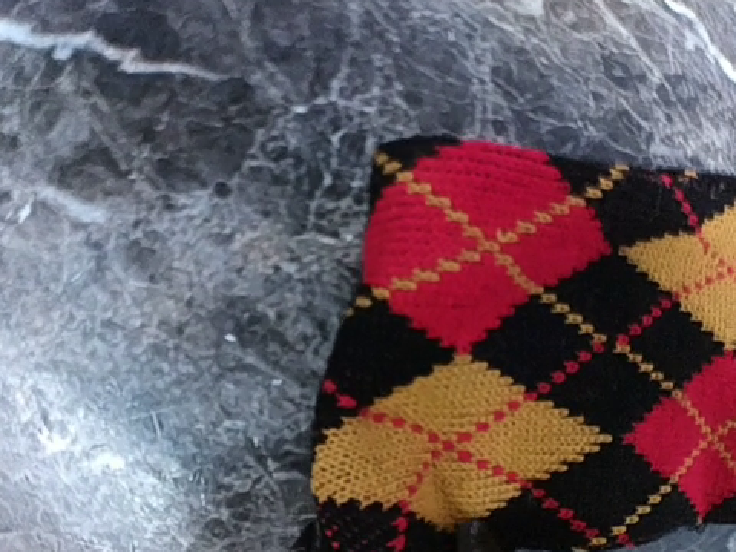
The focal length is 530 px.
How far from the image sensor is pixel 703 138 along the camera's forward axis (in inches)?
4.41

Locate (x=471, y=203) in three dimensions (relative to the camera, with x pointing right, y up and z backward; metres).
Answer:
(0.016, 0.011, -0.081)

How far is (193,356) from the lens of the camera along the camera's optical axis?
9.4cm

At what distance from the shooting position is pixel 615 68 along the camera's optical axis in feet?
0.361

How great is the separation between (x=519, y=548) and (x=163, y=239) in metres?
0.089

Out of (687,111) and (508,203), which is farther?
(687,111)

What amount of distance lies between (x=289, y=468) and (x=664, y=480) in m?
0.075

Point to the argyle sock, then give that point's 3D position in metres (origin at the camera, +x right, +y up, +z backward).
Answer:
(574,350), at (0.037, -0.013, -0.090)

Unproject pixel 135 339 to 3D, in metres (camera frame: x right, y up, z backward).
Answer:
(-0.044, -0.012, -0.092)

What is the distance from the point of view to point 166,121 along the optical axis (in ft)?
0.316

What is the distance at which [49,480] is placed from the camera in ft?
0.287

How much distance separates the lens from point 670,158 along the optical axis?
0.110 m

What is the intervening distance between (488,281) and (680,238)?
4.3cm

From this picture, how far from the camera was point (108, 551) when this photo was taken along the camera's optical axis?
3.45 inches

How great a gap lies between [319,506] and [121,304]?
0.171ft

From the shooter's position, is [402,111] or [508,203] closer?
[508,203]

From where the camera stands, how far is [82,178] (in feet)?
0.306
